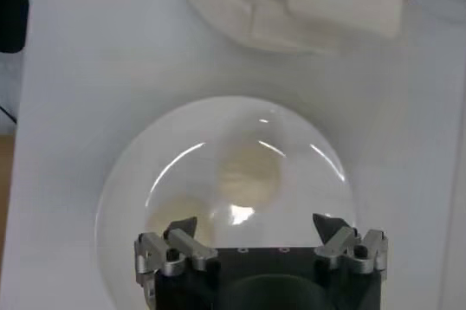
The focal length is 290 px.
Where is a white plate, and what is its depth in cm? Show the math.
Position in the image: (164, 183)
Opposite edges: (96, 232), (329, 146)
Span in pixels = √((329 − 96)² + (232 − 146)²) = 248 px
Real span ≈ 28.9 cm
Depth = focal length × real span ÷ span in pixels = 290 × 28.9 ÷ 248 = 33.8 cm
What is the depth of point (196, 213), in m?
0.346
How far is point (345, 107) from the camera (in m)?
0.391
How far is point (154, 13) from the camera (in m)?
0.334
